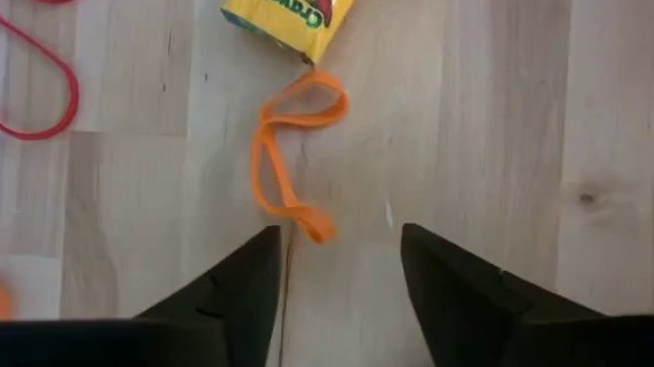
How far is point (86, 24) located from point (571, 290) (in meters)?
0.198

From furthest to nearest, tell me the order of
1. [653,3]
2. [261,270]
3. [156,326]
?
[653,3] > [261,270] > [156,326]

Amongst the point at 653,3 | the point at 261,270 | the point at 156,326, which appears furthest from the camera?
the point at 653,3

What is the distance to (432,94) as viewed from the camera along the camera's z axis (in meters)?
0.129

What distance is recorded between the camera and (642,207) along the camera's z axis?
0.421ft

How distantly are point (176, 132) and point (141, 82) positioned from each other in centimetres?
2.3

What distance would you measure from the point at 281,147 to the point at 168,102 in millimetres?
44

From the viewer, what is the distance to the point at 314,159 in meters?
0.129

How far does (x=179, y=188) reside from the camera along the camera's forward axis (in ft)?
0.426

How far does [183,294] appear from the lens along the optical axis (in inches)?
2.56

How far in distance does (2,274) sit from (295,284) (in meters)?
0.109

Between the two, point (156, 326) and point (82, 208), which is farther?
point (82, 208)

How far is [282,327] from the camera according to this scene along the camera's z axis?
0.425 feet

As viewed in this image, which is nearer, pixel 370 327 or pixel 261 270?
pixel 261 270

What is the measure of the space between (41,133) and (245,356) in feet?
0.378

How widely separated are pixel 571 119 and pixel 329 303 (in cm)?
10.6

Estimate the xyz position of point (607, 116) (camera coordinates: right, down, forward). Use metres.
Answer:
(0.097, -0.023, 0.128)

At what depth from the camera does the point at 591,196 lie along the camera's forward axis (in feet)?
0.421

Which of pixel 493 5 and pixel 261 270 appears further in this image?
pixel 493 5

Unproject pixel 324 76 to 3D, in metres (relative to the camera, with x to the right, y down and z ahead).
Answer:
(-0.001, -0.038, 0.129)

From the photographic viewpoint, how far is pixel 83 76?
0.426 feet

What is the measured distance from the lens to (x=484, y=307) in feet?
0.225

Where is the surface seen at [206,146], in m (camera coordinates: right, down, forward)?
(-0.043, -0.013, 0.130)
